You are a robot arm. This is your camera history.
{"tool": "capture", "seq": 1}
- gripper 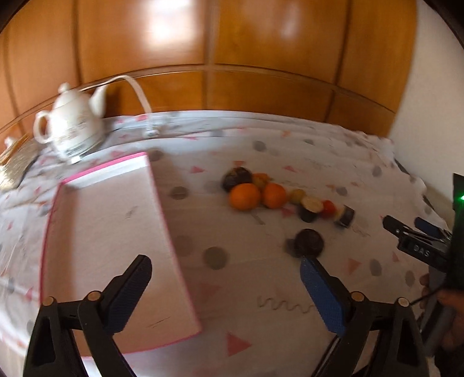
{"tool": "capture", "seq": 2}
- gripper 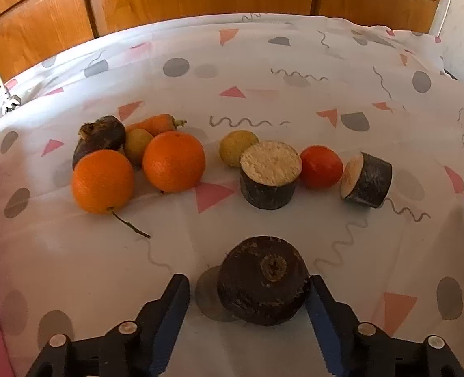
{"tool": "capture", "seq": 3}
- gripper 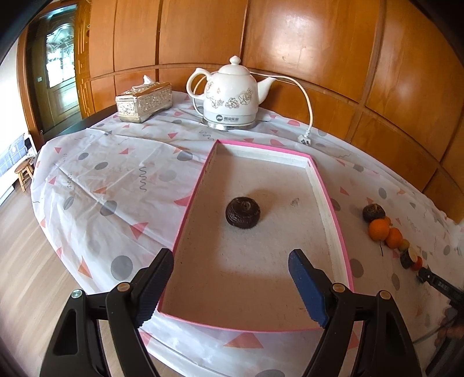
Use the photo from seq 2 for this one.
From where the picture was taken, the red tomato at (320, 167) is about 5.7 in away.
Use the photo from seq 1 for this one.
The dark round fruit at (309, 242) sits 8.3 in from the camera.
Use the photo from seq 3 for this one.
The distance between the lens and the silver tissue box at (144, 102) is 16.6 in.
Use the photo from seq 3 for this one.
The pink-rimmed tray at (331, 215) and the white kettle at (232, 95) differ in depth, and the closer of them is the pink-rimmed tray.
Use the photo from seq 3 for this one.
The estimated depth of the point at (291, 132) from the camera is 18.2 in.
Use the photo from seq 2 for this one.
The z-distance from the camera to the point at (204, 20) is 13.2 in.
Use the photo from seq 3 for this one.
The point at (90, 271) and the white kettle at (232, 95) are 17.2 in apart.
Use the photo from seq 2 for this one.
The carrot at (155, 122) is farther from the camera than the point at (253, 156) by 1.3 in.
